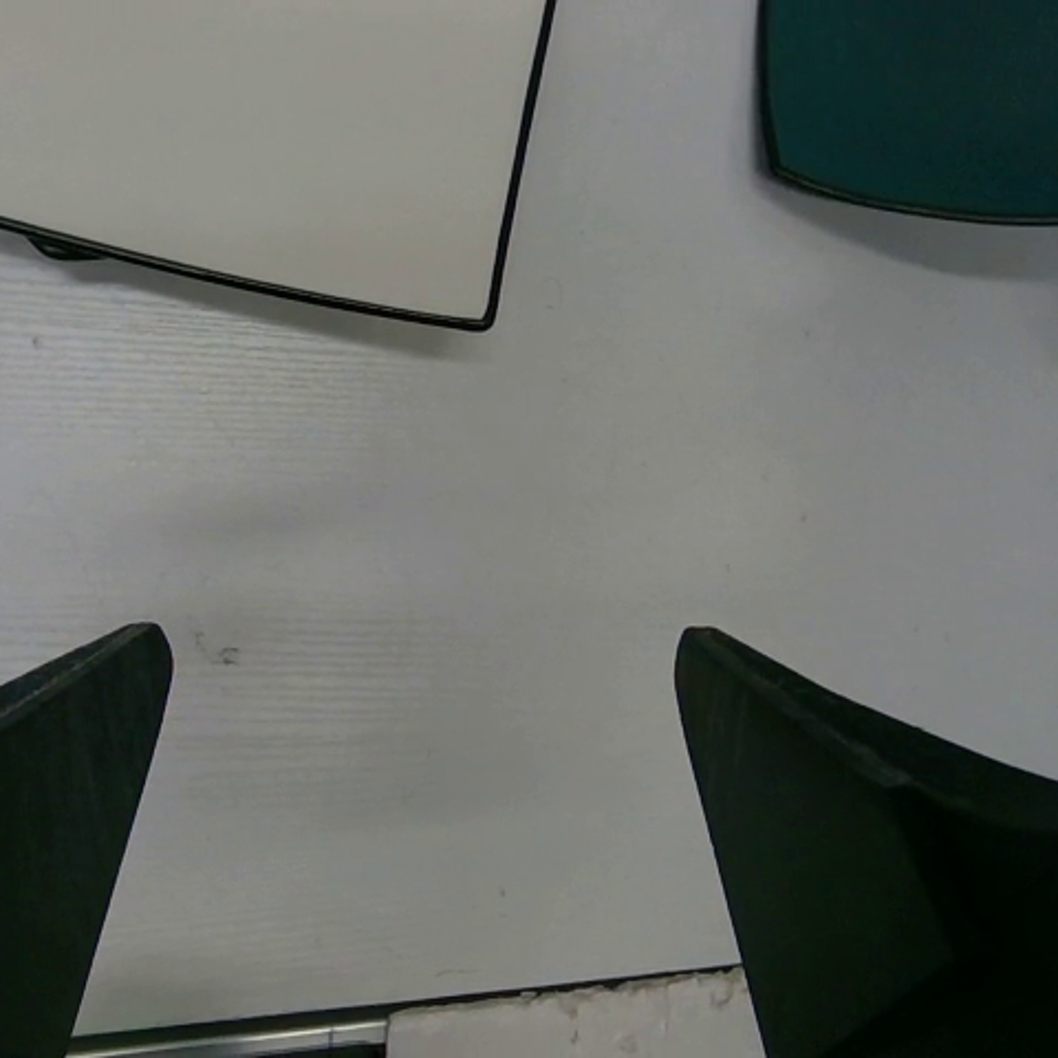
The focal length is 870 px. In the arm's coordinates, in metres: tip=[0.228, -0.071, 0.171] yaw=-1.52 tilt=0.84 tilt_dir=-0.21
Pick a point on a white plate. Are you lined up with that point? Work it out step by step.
White plate: pixel (201, 133)
Spot straight below the gripper: (312, 554)
Error right in the picture ≈ -0.036 m
Error up in the picture ≈ 0.125 m
Picture right, in the arm's axes = (cos(yaw), sin(yaw)) = (cos(-1.52), sin(-1.52)) = (0.051, -0.999)
Picture up, in the arm's axes = (-sin(yaw), cos(yaw)) = (0.999, 0.051)
Move = error right × picture right + error up × picture up = -0.036 × (0.051, -0.999) + 0.125 × (0.999, 0.051) = (0.123, 0.042) m
Target = tip + move = (0.228, -0.071) + (0.123, 0.042) = (0.351, -0.029) m
Length of the move = √(0.123² + 0.042²) = 0.130 m
Lined up (within 0.02 m)? 0.130 ≥ 0.02, so no
